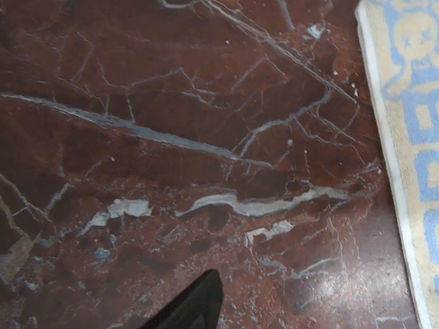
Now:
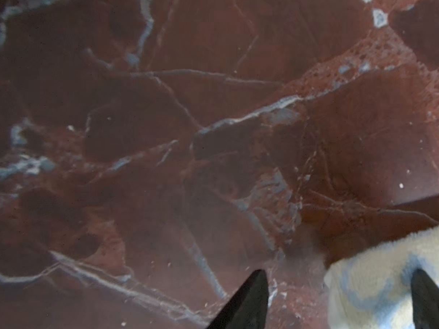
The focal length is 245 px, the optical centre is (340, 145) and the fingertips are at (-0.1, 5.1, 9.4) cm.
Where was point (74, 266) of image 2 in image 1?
[209, 1]
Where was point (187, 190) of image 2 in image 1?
out of view
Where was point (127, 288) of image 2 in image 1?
[235, 17]
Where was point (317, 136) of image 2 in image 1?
out of view
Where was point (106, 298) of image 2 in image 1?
[222, 23]
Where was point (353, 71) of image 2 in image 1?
out of view
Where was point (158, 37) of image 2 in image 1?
out of view
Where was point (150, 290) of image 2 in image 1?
[249, 20]
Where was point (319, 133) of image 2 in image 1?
out of view
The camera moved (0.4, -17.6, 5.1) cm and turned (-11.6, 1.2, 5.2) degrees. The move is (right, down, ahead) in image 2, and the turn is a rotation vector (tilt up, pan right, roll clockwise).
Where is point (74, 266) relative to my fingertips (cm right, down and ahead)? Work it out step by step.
Same point in image 1: (209, 1)
Lens distortion: small
Corrected for the turn = (209, 1) rotated by (11.6, -1.2, -5.2) degrees = (164, -63)
Shift in y = -63 - 266 = -329 px
Pixels from centre = -63 - 145 = -208 px
Depth = (focal length · move down - pixels from centre · move ahead) / shift = (245 · (-17.6) - (-208) · 5.1) / (-329) = (-4312 - (-1060.8)) / (-329) = -3251.2 / (-329) = 9.9 cm
Right of the camera ≈ -10.8 cm
Down from the camera ≈ 4.6 cm
Offset = (right, down, depth) - fingertips = (-10.8, 4.6, 9.9) - (-0.1, 5.1, 9.4) = (-10.7, -0.5, 0.5) cm
Between the fingers? no
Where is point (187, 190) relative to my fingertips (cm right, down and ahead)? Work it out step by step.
Same point in image 1: out of view, so can't triangulate
Depth ≈ 10.2 cm
Right of the camera ≈ -6.4 cm
Down from the camera ≈ 1.7 cm
Offset = (right, down, depth) - fingertips = (-6.4, 1.7, 10.2) - (-0.1, 5.1, 9.4) = (-6.3, -3.4, 0.8) cm
Between the fingers? no
